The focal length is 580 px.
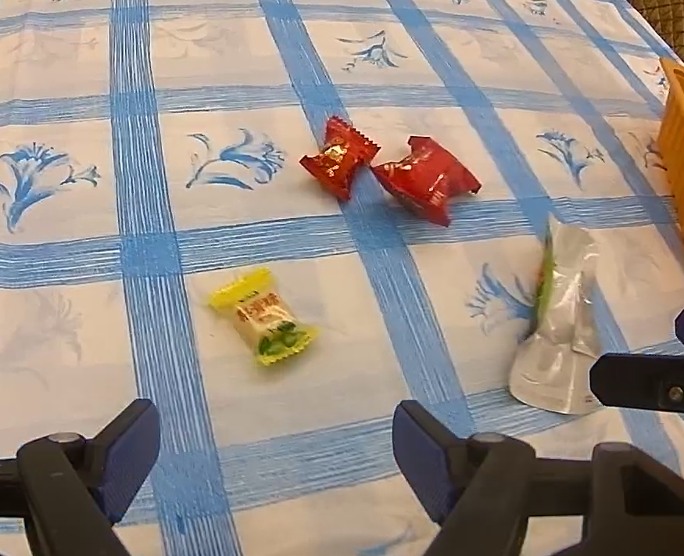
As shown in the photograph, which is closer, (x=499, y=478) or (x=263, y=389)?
(x=499, y=478)

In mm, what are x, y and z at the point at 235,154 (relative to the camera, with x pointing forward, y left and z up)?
(322, 60, 70)

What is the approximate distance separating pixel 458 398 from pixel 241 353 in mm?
103

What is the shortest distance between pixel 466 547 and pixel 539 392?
0.221m

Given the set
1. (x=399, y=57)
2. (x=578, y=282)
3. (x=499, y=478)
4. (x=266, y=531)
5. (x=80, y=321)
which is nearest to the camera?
(x=499, y=478)

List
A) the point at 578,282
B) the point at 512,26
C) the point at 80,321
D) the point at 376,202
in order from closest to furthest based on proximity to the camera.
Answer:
the point at 80,321 < the point at 578,282 < the point at 376,202 < the point at 512,26

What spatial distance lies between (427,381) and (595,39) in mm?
474

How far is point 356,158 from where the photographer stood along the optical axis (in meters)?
0.319

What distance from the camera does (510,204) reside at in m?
0.354

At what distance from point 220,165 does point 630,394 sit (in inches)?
9.33

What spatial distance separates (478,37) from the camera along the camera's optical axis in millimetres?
473

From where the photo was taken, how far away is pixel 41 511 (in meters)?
0.068

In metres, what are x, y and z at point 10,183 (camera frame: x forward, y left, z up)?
(0.275, 0.177, 0.051)

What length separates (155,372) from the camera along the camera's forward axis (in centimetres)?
23.9

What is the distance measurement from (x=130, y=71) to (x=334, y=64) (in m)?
0.143

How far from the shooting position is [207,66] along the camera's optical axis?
36.3 centimetres

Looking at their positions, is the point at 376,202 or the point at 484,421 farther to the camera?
the point at 376,202

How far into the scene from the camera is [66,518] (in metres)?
0.068

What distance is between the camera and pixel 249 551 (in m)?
0.207

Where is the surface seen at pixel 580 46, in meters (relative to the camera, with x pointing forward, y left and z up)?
(0.526, -0.247, 0.231)

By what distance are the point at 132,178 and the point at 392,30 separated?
0.261 m

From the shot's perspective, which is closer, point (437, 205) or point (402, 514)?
point (402, 514)

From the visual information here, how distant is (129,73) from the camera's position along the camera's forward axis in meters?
0.345
